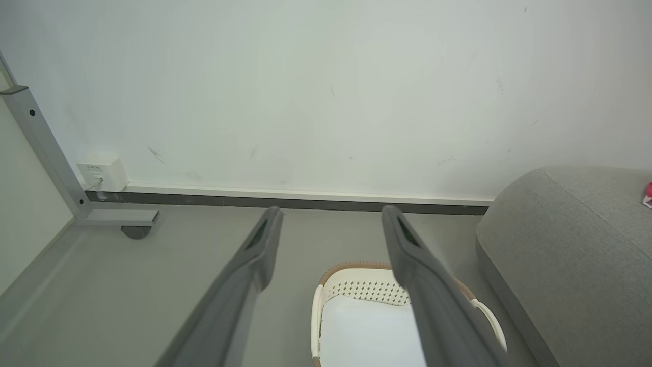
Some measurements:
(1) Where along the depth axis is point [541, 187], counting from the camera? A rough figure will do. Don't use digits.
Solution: fifty centimetres
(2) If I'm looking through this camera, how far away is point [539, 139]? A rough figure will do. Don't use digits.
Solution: seventy-four centimetres
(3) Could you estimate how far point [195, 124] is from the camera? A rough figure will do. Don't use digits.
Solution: sixty-five centimetres
